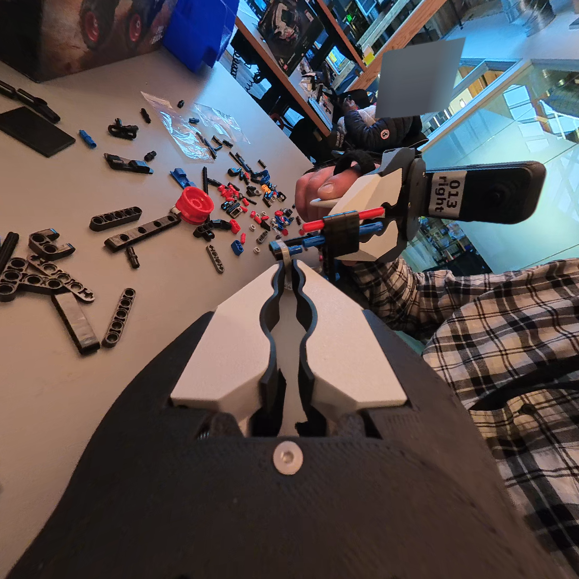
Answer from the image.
Tell me the distance from the viewpoint to the surface at (367, 392). Use centimetres. Round it.
~7 cm
How far into the scene is the surface at (332, 223), counting from the camera? Use centimetres. Round it.
~13 cm
Depth reading at the surface at (397, 380)? Use centimetres. Round it.
~7 cm
